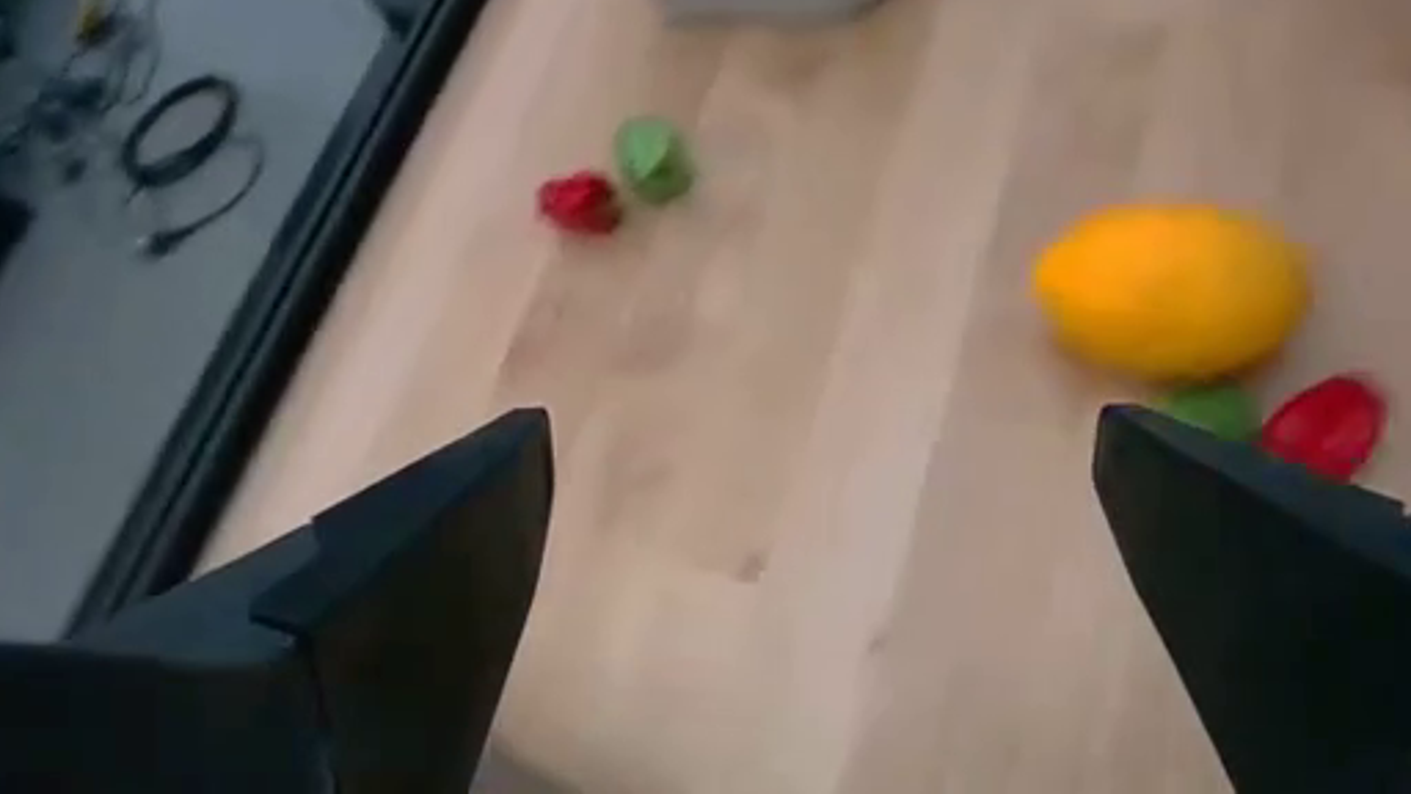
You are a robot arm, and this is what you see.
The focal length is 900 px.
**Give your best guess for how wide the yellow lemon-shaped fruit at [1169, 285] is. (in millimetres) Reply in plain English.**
The real width of the yellow lemon-shaped fruit at [1169, 285] is roughly 53 millimeters.

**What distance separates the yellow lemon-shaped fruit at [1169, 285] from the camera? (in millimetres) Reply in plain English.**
The depth of the yellow lemon-shaped fruit at [1169, 285] is 259 millimeters.

